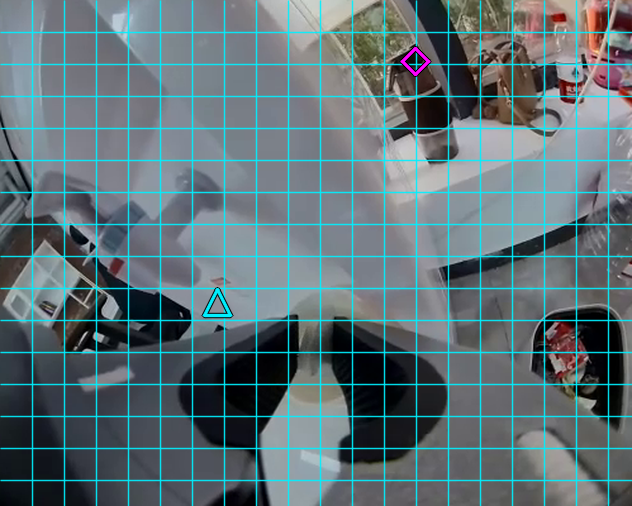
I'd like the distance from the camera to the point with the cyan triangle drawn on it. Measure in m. ~0.235 m
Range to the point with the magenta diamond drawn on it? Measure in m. ~0.213 m
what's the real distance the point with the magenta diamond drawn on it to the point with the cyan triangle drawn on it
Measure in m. ~0.500 m
